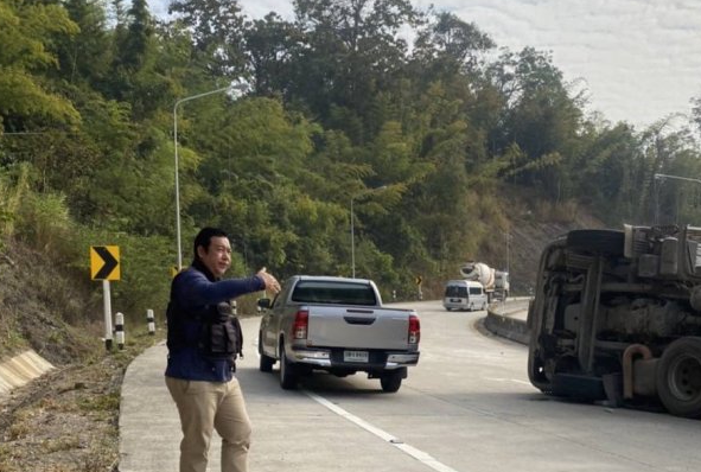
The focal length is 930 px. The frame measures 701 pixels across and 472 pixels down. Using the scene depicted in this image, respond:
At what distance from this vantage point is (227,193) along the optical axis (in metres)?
53.1

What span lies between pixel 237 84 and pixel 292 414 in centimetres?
6857

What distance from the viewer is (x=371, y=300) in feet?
51.0

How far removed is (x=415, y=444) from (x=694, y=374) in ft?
14.3

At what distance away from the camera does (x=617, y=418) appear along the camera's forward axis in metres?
12.0

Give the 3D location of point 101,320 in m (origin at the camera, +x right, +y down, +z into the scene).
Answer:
(-7.55, 2.57, 28.09)

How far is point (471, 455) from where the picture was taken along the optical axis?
29.4ft

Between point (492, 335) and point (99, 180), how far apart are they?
16816 millimetres

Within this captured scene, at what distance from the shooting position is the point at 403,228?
76377mm

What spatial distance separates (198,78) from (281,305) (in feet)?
135

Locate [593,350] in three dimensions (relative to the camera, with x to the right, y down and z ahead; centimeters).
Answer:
(353, 166, 1343)

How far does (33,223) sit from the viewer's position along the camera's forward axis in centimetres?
2783

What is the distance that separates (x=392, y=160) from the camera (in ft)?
249

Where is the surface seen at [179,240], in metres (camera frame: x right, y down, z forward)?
(-6.86, 0.17, 37.24)

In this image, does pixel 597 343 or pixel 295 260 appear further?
pixel 295 260

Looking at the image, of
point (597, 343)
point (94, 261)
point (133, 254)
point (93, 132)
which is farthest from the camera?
point (93, 132)

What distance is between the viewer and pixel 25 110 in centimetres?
3291

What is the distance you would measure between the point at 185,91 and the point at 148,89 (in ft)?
11.2

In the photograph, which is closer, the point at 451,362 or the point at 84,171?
the point at 451,362

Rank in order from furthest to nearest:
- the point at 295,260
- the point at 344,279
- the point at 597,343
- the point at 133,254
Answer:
1. the point at 295,260
2. the point at 133,254
3. the point at 344,279
4. the point at 597,343

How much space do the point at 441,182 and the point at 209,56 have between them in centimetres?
2706

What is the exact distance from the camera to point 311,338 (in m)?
13.6

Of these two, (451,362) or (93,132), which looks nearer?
(451,362)
